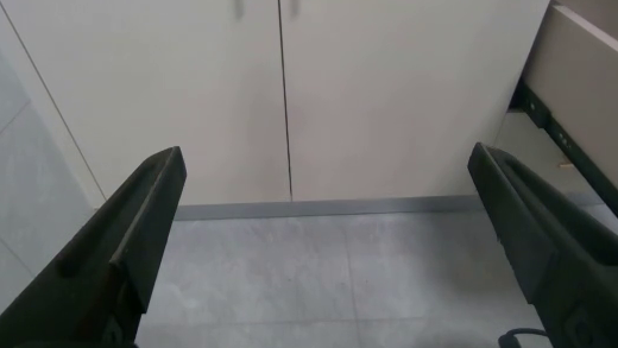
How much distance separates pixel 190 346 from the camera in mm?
745

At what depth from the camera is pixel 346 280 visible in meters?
0.856

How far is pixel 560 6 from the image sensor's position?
1.958 ft

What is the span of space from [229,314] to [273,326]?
95mm

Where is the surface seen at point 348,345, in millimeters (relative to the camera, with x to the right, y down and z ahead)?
(76, 331, 749)

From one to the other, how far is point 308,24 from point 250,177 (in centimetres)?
34.6

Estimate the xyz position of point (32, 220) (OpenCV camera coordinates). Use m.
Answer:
(-0.477, 0.080, 0.652)

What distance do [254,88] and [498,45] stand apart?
1.330 feet

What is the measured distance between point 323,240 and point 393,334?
267mm

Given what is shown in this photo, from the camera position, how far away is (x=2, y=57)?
0.594 metres

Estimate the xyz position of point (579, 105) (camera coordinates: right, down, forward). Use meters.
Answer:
(0.385, -0.098, 0.558)

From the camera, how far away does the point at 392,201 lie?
0.976m

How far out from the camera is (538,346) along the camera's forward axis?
0.737m

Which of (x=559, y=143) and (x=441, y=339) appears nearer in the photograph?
(x=559, y=143)

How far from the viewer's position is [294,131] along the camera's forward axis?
2.401 ft

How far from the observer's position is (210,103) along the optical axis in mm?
679

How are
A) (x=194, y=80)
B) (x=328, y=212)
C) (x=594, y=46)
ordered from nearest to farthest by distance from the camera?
(x=594, y=46) → (x=194, y=80) → (x=328, y=212)

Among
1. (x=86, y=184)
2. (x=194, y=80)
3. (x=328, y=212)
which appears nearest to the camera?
(x=194, y=80)

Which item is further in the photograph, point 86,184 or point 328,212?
point 328,212

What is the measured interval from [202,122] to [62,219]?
33.5 cm

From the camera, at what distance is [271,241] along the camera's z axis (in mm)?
936

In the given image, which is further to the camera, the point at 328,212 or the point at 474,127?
the point at 328,212

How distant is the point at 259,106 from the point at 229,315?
0.431 m
